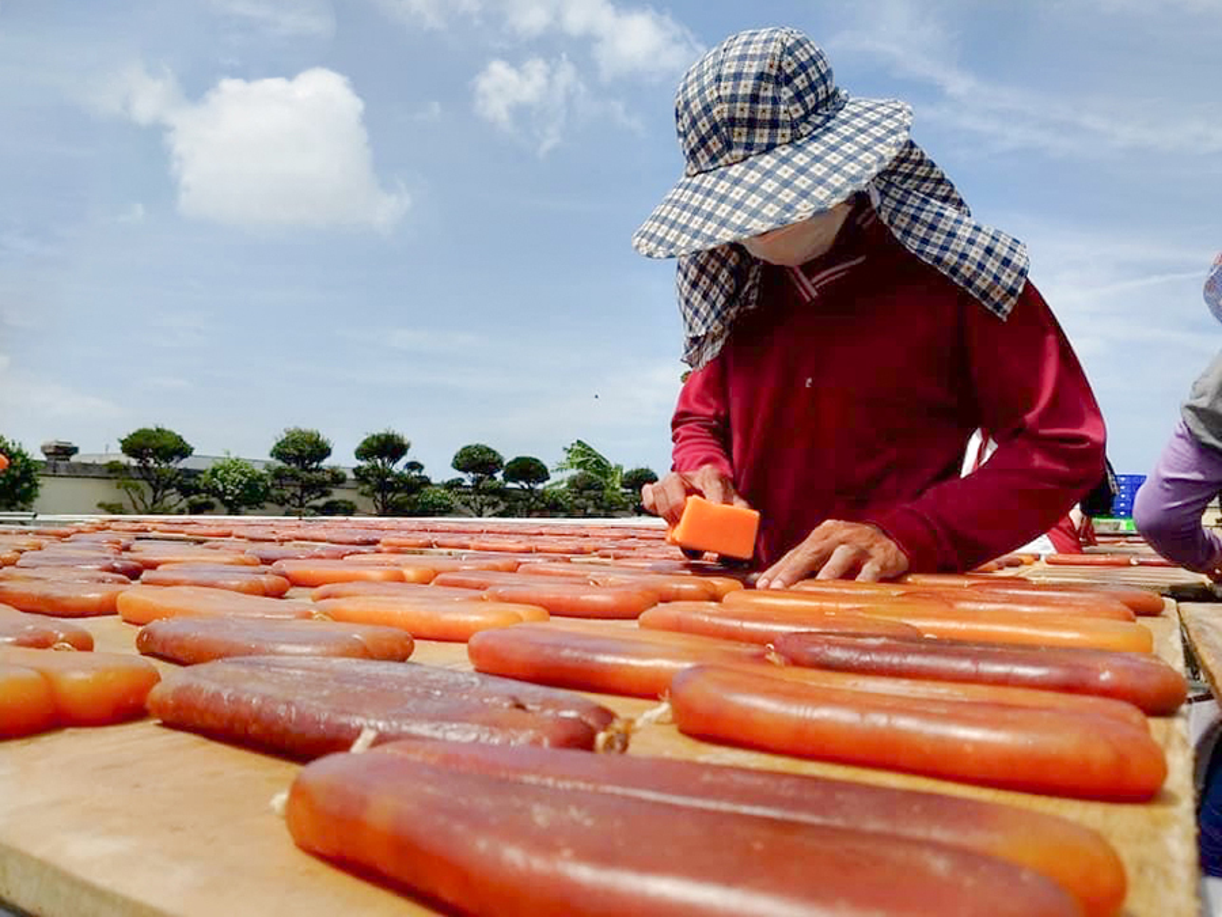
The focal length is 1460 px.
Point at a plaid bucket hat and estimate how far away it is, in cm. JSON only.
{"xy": [799, 175], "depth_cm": 165.1}
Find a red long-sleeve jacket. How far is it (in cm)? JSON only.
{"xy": [891, 408], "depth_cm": 186.7}
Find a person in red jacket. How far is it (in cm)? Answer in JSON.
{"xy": [853, 334], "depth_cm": 185.5}
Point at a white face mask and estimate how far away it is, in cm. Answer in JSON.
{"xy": [800, 238], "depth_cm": 177.3}
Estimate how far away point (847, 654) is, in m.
1.138
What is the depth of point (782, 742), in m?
1.026
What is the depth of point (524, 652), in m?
1.176
